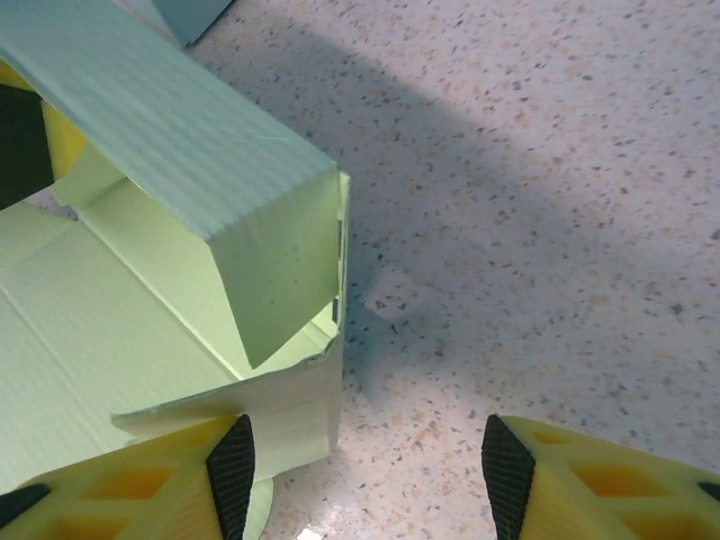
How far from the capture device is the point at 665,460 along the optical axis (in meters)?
0.069

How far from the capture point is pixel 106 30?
0.396 feet

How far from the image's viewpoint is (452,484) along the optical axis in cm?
16.6

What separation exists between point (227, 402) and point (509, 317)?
0.120 metres

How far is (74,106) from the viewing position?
0.102m

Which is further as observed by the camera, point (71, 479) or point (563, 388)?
point (563, 388)

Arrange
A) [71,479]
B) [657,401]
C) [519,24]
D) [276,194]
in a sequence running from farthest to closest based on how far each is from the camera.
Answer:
[519,24] > [657,401] > [276,194] > [71,479]

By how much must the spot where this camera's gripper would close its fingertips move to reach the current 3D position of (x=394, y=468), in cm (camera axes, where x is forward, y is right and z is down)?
(8.0, 1.1, 4.2)

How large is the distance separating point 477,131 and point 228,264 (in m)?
0.141

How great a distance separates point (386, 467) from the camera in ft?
0.570

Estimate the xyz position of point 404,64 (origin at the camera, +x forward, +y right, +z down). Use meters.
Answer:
(0.211, 0.021, -0.101)

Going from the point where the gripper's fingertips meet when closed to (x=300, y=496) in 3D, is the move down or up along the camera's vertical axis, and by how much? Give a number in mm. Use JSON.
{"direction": "down", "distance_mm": 57}

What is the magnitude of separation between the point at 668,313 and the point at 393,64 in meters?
0.160

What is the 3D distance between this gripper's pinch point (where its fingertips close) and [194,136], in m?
0.077

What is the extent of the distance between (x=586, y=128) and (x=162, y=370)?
0.211 meters

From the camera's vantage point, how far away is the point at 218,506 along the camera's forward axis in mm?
74

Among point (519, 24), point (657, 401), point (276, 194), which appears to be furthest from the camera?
point (519, 24)

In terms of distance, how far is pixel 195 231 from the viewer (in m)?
0.086

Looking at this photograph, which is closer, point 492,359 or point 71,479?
point 71,479

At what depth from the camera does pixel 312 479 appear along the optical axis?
18.1cm

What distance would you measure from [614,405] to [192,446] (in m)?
0.146

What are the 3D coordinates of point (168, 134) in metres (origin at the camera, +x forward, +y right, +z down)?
(0.100, -0.044, -0.032)

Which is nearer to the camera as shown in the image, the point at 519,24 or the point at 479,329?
the point at 479,329

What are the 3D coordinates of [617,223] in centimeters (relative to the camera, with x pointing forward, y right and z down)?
(17.0, 9.9, -2.0)

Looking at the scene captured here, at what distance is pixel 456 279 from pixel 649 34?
0.428 ft

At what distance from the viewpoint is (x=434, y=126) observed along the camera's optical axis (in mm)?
200

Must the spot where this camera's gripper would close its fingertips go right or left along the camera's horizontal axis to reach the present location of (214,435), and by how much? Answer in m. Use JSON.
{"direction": "left", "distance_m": 0.028}
